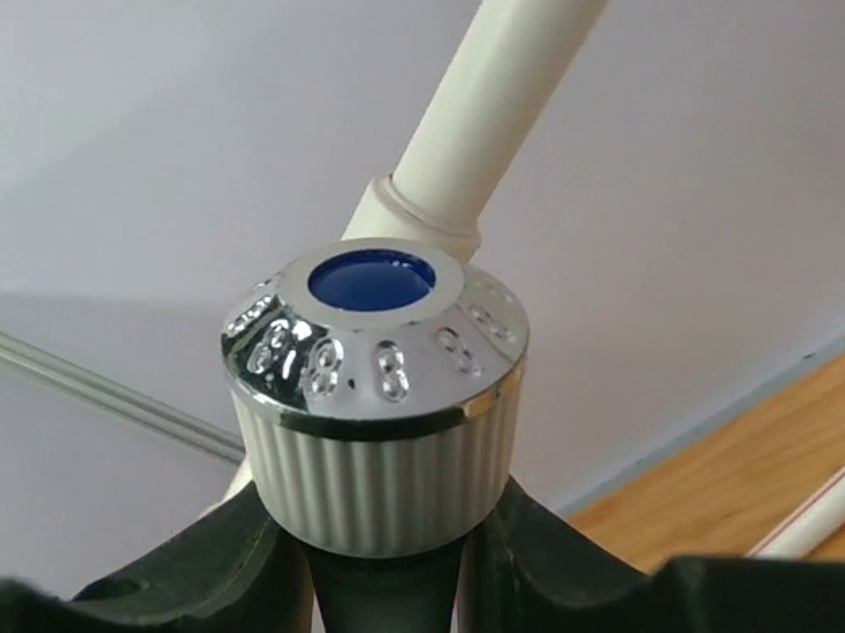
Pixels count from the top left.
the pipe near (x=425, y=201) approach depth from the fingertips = 0.060 m
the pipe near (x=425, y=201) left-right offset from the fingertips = right by 0.015 m
